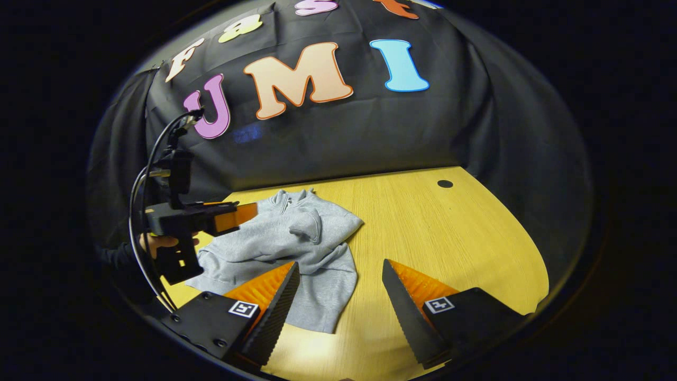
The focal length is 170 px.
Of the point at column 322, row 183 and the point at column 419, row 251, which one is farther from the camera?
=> point at column 322, row 183
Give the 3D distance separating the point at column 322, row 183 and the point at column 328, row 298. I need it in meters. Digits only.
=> 0.52
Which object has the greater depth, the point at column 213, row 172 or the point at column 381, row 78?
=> point at column 213, row 172
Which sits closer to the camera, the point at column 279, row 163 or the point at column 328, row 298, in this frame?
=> point at column 328, row 298
